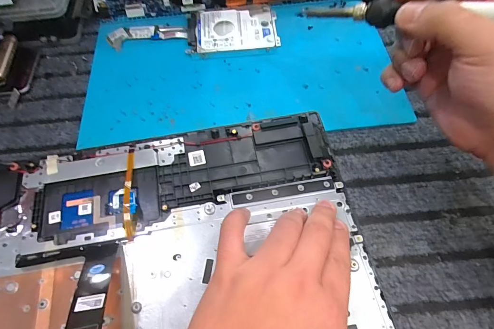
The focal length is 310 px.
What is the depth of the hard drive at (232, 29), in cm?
38.7
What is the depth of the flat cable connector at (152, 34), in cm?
39.7
